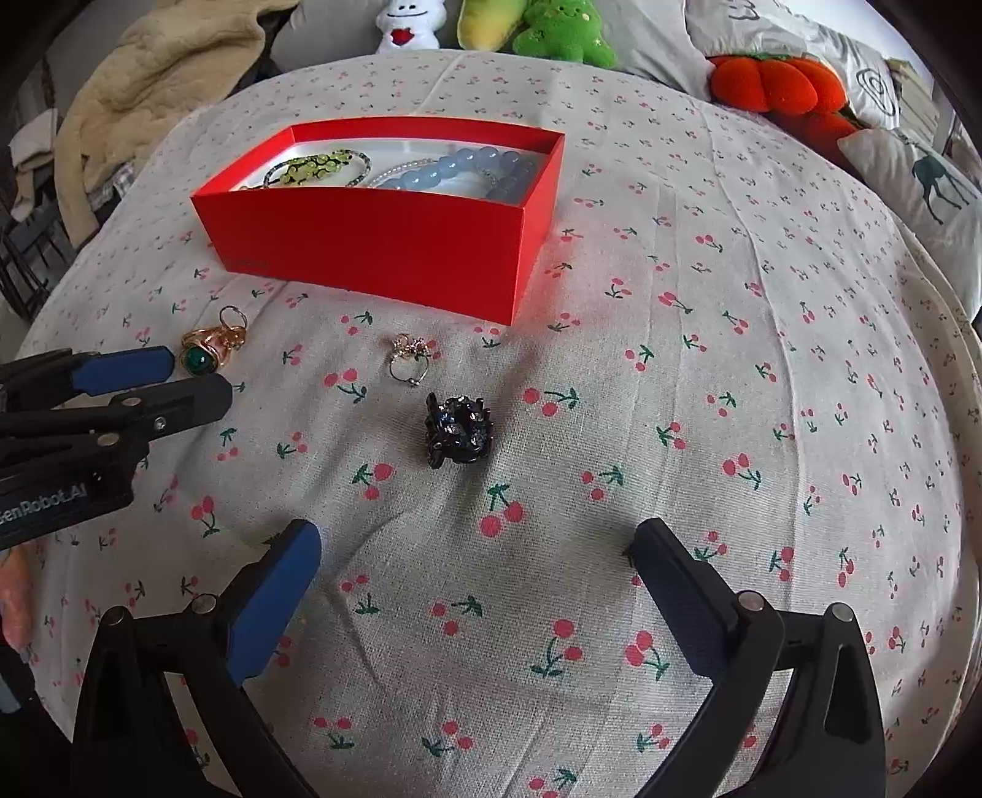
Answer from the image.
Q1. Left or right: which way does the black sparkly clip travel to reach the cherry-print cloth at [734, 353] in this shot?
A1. Right

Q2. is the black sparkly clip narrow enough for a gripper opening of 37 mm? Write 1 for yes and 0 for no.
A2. 1

